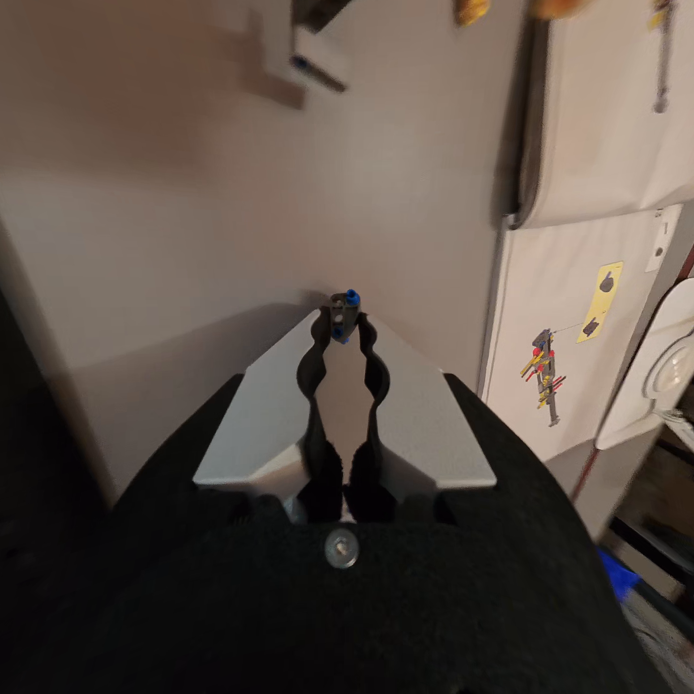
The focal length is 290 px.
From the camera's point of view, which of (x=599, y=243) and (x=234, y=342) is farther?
(x=599, y=243)

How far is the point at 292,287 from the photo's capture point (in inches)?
6.02

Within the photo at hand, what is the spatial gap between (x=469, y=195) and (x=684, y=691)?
414.3cm

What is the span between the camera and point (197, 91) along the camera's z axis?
109mm

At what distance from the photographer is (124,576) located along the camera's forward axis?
0.049m

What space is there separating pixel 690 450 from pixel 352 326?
3.513 meters

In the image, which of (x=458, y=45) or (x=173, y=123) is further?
(x=458, y=45)

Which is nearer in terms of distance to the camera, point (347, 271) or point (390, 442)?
point (390, 442)

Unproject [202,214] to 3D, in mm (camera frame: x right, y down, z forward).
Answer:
(-62, -57, 126)

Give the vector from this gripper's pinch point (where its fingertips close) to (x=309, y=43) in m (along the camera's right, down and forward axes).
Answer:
(-0.011, -0.083, -0.058)

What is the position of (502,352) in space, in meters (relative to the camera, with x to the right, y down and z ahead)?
(0.124, 0.004, 0.233)

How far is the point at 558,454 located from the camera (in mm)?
345

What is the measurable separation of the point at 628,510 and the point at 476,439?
13.428ft

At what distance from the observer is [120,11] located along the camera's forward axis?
95 millimetres

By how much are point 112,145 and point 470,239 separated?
0.181m

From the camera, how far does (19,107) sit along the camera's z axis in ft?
0.312

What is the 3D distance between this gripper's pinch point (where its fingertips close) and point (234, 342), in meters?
0.060

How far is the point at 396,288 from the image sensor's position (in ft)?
0.581

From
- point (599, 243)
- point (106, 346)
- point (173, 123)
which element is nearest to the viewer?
point (173, 123)

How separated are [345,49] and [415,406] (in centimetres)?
14.7

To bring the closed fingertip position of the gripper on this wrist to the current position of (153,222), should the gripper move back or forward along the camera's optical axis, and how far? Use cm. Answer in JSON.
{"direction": "back", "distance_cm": 3.2}

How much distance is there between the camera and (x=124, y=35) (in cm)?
9.7

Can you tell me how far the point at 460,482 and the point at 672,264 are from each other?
0.378 m

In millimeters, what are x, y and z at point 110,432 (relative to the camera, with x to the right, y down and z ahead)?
(-119, 43, 147)

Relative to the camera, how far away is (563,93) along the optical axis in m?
0.152

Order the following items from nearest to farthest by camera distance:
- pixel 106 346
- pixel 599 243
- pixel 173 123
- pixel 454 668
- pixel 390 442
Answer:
pixel 454 668 < pixel 390 442 < pixel 173 123 < pixel 106 346 < pixel 599 243

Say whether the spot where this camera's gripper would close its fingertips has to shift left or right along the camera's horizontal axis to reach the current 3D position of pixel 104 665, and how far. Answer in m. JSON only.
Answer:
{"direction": "left", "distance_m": 0.031}
